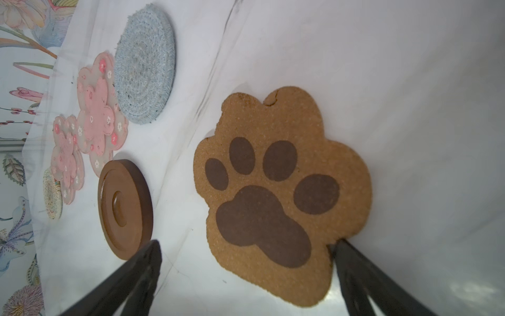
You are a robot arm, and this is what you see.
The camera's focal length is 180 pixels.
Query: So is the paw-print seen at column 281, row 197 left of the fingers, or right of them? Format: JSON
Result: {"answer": "right"}
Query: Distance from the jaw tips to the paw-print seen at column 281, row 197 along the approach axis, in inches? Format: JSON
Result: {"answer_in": 0.8}
